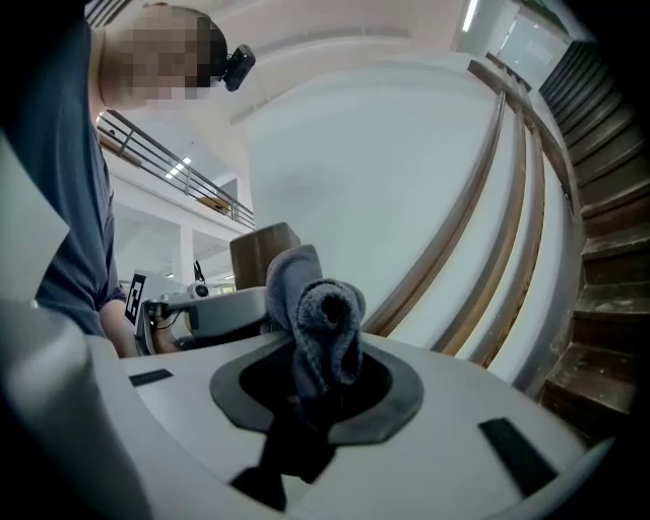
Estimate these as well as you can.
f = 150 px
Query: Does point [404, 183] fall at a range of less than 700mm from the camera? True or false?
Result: True.
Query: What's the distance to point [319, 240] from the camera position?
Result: 461mm.
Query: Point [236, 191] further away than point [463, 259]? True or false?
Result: True.
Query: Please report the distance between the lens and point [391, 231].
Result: 434mm.
